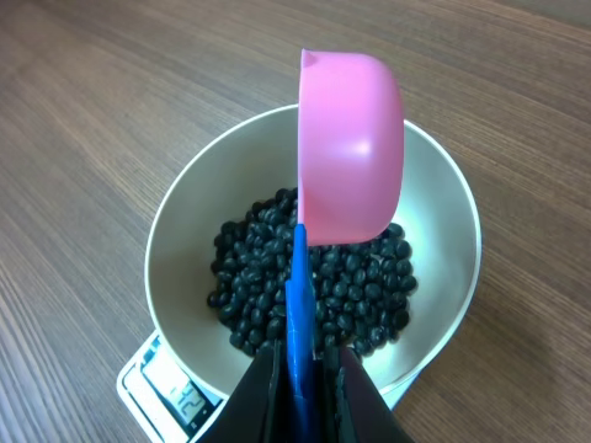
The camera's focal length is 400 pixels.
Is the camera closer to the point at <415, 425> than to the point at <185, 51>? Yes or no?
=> yes
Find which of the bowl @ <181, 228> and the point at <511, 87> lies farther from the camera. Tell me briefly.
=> The point at <511, 87>, I'd say.
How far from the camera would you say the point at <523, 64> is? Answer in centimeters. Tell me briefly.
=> Roughly 33.7 cm from the viewpoint.
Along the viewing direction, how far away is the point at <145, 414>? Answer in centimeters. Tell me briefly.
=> Close to 26.2 cm.
